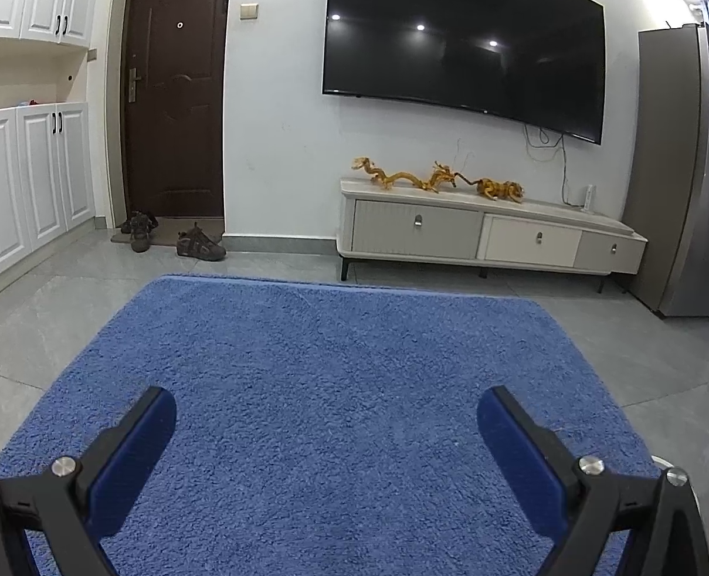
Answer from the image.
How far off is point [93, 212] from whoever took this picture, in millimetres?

Approximately 2030 millimetres.

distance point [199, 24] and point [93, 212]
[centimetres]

Straight line: 150.2 centimetres.

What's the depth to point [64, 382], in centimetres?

About 26.1 centimetres from the camera.

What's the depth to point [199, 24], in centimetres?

It's about 172.9 centimetres away.

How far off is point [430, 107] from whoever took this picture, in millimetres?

Around 1539 millimetres.

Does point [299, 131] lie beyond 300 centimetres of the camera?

No

